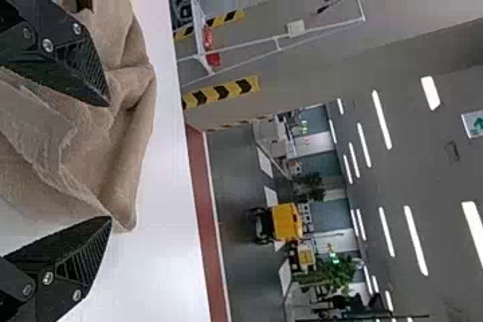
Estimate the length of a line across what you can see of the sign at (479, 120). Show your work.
Real span ~ 22.3 cm
Edges: (478, 110), (482, 135)
Apparent span = sqrt((482 - 478)**2 + (135 - 110)**2) = 25 px
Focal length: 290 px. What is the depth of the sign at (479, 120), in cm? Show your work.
Distance from the camera = focal length * real span / apparent span = 290 * 22.3 / 25 = 258.7 cm
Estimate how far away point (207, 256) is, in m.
2.73
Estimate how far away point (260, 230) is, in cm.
487.2
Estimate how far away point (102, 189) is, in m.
0.32
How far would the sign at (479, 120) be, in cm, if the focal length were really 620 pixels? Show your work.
Distance from the camera = focal length * real span / apparent span = 620 * 22.3 / 25 = 553.0 cm
